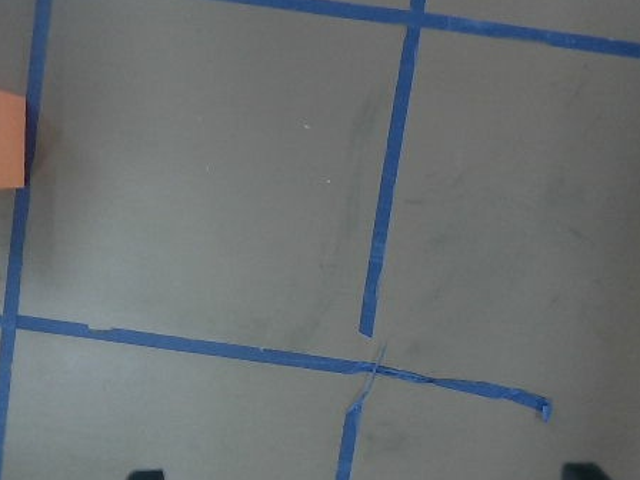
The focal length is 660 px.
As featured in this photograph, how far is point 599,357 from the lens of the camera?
0.460 m

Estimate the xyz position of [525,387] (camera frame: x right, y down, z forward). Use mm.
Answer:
(142, 103, 461)

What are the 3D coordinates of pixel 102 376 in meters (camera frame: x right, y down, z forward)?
(-0.152, 0.095, 0.458)

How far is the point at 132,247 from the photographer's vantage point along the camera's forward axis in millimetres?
450

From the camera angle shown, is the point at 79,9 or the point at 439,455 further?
the point at 439,455

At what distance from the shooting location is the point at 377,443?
46.5 centimetres

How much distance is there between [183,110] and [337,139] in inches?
4.11

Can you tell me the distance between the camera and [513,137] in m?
0.444

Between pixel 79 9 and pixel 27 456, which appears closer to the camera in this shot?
pixel 79 9

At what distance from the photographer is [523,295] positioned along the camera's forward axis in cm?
45.5

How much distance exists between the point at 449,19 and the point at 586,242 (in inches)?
6.89

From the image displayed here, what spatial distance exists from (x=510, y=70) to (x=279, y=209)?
17.8cm

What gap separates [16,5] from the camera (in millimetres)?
434

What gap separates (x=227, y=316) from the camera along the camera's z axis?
0.455 meters

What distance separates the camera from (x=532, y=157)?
44.5 centimetres

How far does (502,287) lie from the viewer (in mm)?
454

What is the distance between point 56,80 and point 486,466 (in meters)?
0.396

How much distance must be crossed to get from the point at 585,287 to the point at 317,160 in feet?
0.661

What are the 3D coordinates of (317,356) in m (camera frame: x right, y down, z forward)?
(-0.001, 0.081, 0.458)

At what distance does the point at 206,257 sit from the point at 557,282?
24.0 cm
